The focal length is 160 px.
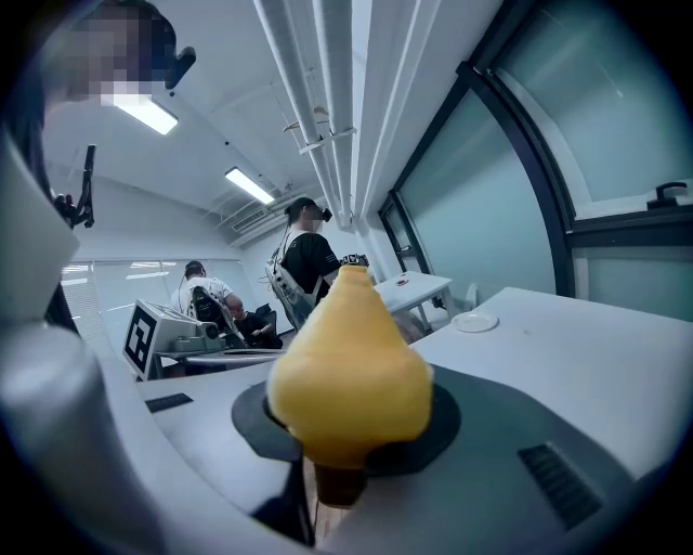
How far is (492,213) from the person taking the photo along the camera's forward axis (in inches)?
31.03

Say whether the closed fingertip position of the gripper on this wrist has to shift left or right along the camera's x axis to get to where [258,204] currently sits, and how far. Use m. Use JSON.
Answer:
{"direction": "left", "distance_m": 2.047}

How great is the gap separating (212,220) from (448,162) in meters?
4.48

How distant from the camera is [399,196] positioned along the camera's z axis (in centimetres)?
194.3

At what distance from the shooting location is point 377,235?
9.685ft

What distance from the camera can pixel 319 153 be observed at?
106.9 centimetres

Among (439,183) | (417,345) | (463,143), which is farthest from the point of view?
(439,183)

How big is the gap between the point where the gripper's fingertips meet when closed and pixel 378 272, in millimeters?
3554

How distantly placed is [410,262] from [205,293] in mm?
2715

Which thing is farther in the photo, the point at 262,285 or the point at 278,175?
the point at 262,285

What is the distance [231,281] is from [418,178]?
4016mm

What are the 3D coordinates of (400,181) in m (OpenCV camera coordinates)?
(0.585, -1.057, 1.662)

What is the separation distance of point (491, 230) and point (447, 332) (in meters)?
0.82

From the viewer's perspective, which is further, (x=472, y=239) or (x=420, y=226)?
(x=420, y=226)

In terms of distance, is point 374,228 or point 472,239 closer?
point 472,239

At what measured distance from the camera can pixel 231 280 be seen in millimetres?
3296

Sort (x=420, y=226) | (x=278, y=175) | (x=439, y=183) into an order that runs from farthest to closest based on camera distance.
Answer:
(x=278, y=175) → (x=420, y=226) → (x=439, y=183)

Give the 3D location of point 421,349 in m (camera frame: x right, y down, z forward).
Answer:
(0.264, 0.270, 0.531)

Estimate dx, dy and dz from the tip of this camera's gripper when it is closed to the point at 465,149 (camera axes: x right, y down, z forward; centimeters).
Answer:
(72.5, -82.8, 62.2)

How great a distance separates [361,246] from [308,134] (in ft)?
9.65

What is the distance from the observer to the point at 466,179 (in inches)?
33.94

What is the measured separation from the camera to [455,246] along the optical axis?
4.383 ft

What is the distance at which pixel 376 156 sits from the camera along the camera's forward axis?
1.28m

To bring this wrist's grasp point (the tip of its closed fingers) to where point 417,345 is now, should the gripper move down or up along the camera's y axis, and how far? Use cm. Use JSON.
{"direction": "down", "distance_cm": 21.6}

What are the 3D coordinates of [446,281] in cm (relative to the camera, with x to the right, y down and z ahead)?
(66.3, 4.3, 100.7)

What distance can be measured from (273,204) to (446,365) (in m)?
4.09

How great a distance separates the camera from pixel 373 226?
9.663 ft
